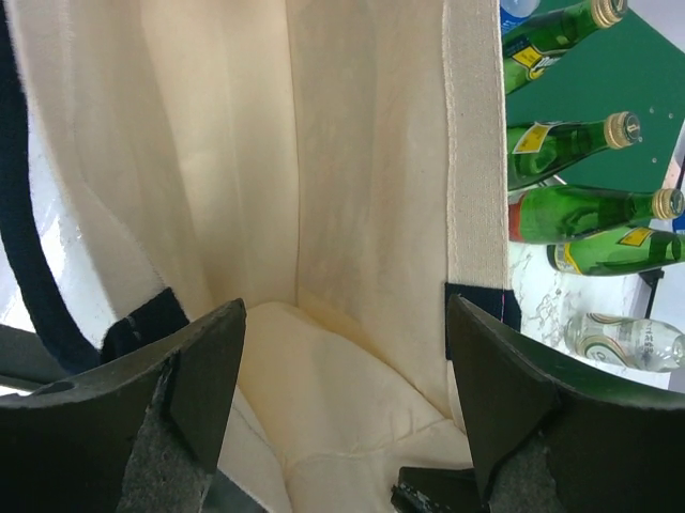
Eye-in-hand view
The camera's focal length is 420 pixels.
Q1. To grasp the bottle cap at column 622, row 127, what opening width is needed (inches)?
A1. Best guess: 1.0 inches.

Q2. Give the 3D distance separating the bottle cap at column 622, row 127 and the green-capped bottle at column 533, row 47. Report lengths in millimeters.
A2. The distance is about 111 millimeters.

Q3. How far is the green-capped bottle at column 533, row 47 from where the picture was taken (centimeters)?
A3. Depth: 38.0 centimeters.

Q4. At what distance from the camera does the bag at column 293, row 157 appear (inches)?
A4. About 15.4 inches.

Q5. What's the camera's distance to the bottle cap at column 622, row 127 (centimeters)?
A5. 33.6 centimeters.

